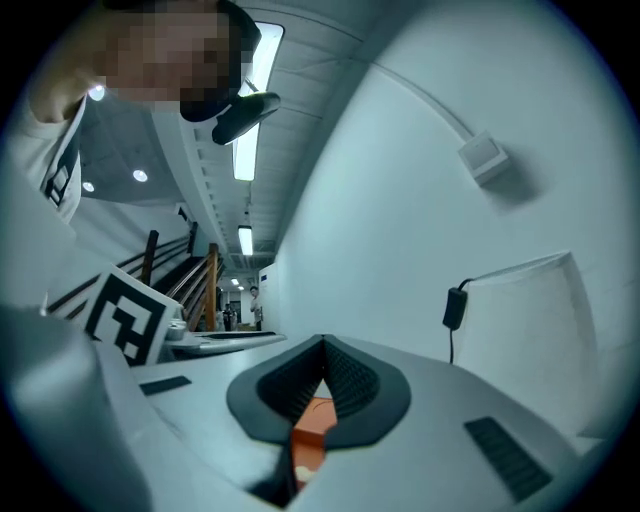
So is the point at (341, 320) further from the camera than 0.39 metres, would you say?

yes

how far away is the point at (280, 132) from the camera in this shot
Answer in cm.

Depth: 114.6 centimetres.

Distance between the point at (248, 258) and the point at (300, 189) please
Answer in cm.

It's about 245.2 centimetres.

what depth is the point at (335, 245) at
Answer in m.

Roughly 0.824 metres from the viewpoint.

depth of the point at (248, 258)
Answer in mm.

3355 millimetres from the camera.

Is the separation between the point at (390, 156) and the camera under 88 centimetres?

yes

